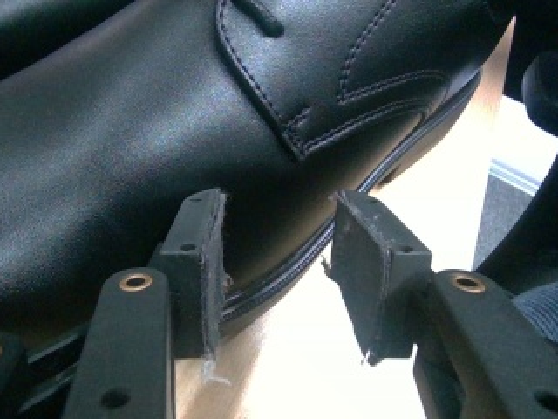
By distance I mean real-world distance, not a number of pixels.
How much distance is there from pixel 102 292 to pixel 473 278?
69mm

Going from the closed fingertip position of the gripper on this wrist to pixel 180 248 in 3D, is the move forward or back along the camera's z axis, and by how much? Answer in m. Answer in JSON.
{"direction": "back", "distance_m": 0.040}

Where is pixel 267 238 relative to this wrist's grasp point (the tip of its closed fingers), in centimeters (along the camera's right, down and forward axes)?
(-0.3, 0.2, 1.1)

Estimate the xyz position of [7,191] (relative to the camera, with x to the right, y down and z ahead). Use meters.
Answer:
(-0.079, -0.005, 0.103)

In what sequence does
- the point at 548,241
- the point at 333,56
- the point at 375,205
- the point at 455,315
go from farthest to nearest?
the point at 548,241 → the point at 333,56 → the point at 375,205 → the point at 455,315

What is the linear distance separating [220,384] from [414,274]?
0.290ft

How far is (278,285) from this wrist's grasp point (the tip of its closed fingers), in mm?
30

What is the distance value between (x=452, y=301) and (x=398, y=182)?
0.14 m

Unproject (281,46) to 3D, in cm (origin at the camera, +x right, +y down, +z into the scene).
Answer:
(0.1, -5.4, 12.7)

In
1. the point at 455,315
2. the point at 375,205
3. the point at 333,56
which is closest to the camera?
the point at 455,315

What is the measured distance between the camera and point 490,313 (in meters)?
0.07

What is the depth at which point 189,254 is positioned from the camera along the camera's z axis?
0.07 meters

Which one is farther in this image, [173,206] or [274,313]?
[274,313]

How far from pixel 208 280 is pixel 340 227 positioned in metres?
0.04

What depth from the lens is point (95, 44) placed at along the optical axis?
0.13 m

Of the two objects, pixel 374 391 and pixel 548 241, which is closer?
pixel 374 391

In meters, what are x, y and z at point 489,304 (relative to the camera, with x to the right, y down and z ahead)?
(0.036, 0.016, 0.068)

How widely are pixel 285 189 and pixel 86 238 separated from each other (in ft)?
0.21

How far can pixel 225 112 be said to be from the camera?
120 millimetres

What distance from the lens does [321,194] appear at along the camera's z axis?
5.59 inches

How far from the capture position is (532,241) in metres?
0.34

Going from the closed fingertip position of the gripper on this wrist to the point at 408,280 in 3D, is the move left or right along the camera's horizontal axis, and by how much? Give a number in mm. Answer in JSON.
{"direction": "right", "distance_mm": 26}

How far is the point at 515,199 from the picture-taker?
1010mm

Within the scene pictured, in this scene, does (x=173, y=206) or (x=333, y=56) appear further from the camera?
(x=333, y=56)

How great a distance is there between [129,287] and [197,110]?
67mm

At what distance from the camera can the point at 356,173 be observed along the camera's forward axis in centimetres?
14.9

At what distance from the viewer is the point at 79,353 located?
0.214 ft
